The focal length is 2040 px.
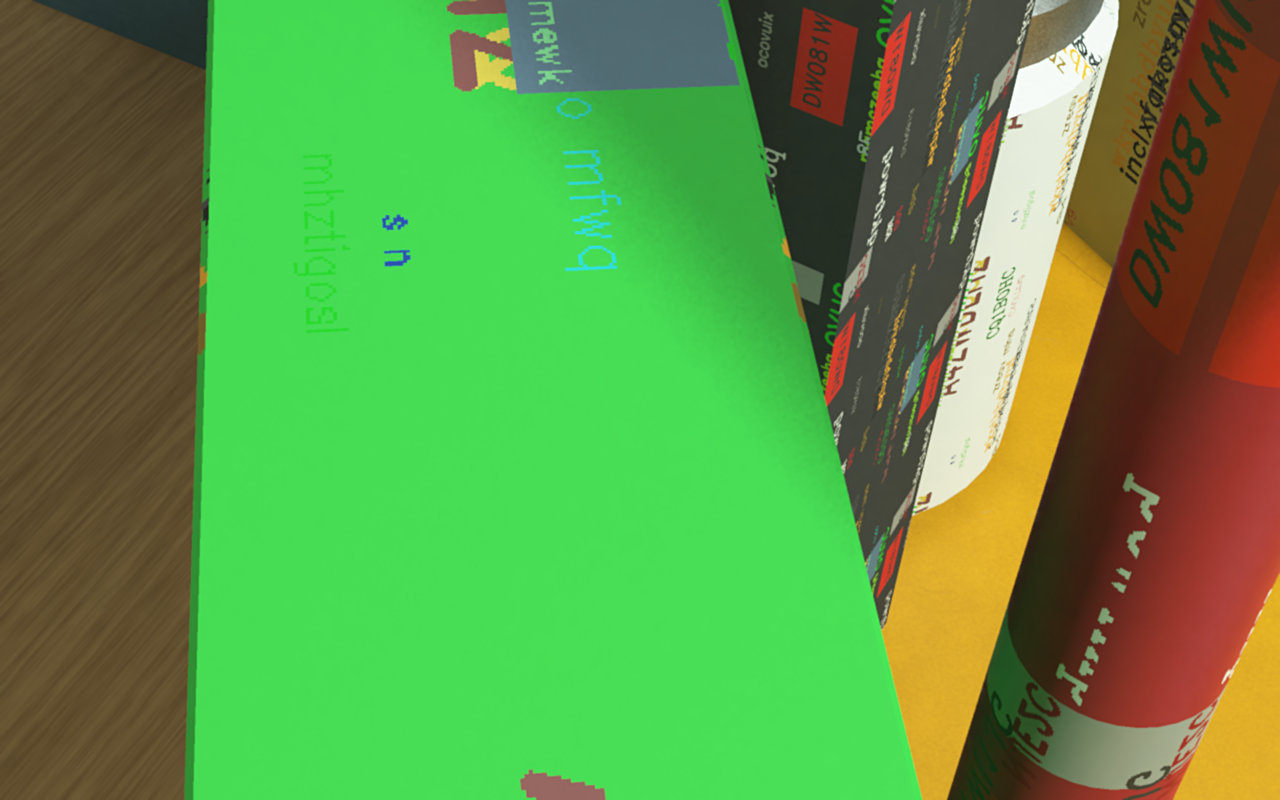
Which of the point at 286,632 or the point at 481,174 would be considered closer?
the point at 286,632

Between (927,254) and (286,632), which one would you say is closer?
(286,632)

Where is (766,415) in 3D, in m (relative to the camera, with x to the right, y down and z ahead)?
(0.012, 0.001, 0.190)

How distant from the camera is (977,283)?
374 mm

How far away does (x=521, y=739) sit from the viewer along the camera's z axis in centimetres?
16.5

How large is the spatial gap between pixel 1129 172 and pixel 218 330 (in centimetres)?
31.5

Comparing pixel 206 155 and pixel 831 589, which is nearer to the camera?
pixel 831 589

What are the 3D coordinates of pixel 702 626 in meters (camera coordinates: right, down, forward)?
(0.005, 0.019, 0.173)

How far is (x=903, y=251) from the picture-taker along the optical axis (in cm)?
28.7

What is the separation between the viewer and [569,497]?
18.2 centimetres

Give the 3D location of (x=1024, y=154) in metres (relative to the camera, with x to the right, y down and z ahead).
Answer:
(0.067, -0.043, 0.353)

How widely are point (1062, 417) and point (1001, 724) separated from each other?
23.4cm

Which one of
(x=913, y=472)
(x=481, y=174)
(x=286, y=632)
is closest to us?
(x=286, y=632)

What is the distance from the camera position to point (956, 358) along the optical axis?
0.39m

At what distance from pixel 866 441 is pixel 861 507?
2.2 cm

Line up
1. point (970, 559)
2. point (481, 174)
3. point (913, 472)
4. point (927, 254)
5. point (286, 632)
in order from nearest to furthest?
point (286, 632), point (481, 174), point (927, 254), point (913, 472), point (970, 559)

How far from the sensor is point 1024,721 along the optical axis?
0.22 m

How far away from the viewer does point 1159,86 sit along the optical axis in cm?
44.5

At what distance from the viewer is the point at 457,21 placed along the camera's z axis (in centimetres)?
22.6

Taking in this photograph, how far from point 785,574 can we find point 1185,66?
0.05 metres

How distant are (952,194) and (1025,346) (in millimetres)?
119

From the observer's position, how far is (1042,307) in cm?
47.5

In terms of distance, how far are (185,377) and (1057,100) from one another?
133.6 cm
